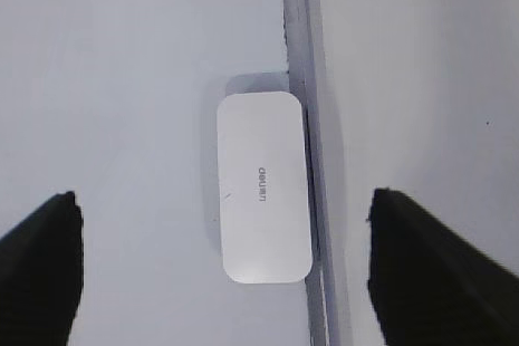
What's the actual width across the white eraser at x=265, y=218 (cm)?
The white eraser at x=265, y=218 is roughly 6.2 cm across.
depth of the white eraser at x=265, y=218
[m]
In camera coordinates, the white eraser at x=265, y=218 has a depth of 0.385 m.
